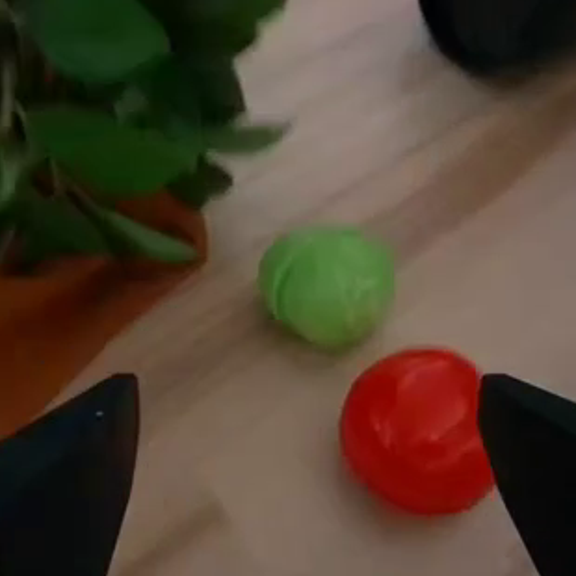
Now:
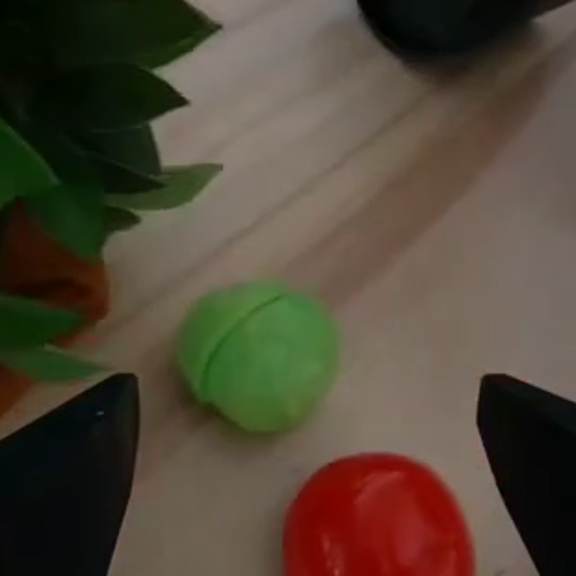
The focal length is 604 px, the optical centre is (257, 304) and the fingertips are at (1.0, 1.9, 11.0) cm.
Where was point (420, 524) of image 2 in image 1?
[455, 402]
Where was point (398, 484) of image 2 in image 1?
[437, 369]
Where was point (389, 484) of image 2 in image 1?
[428, 369]
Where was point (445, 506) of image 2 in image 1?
[478, 393]
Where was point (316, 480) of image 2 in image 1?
[367, 374]
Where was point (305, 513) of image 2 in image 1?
[358, 400]
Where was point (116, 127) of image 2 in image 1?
[211, 62]
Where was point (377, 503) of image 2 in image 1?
[416, 383]
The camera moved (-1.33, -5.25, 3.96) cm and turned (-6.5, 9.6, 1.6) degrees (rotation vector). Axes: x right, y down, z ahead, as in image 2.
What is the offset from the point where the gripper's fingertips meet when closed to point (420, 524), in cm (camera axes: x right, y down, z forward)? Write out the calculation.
Match in image 1: (455, 402)
Lens distortion: small
Corrected for the turn = (455, 402) rotated by (6.5, -9.6, -1.6) degrees = (348, 326)
Parallax in y = 326 - 524 = -198 px
Pixels from centre = 326 - 304 = 22 px
Depth = (focal length × move down - pixels from centre × move ahead) / parallax = (604 × (-5.25) - 22 × 3.96) / (-198) = (-3171 - 87.12) / (-198) = -3258.12 / (-198) = 16.5 cm
Right of the camera = (x - centre x) × depth / focal length = (420 - 257) × 16.5 / 604 = 4.5 cm
Down from the camera = (y - centre y) × depth / focal length = (524 - 304) × 16.5 / 604 = 6.0 cm
From the fingertips = (right, down, depth) - fingertips = (4.5, 6.0, 16.5) - (1.0, 1.9, 11.0) = (3.5, 4.1, 5.5) cm
Would the fingertips close on that exact spot? no
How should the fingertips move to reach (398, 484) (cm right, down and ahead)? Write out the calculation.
Match in image 1: (437, 369)
Lens distortion: small
Corrected for the turn = (437, 369) rotated by (6.5, -9.6, -1.6) degrees = (331, 296)
Parallax in y = 296 - 484 = -188 px
Pixels from centre = 296 - 304 = -8 px
Depth = (focal length × move down - pixels from centre × move ahead) / parallax = (604 × (-5.25) - (-8) × 3.96) / (-188) = (-3171 - (-31.68)) / (-188) = -3139.32 / (-188) = 16.7 cm
Right of the camera = (x - centre x) × depth / focal length = (398 - 257) × 16.7 / 604 = 3.9 cm
Down from the camera = (y - centre y) × depth / focal length = (484 - 304) × 16.7 / 604 = 5.0 cm
From the fingertips = (right, down, depth) - fingertips = (3.9, 5.0, 16.7) - (1.0, 1.9, 11.0) = (2.9, 3.1, 5.7) cm
Would the fingertips close on that exact spot? no
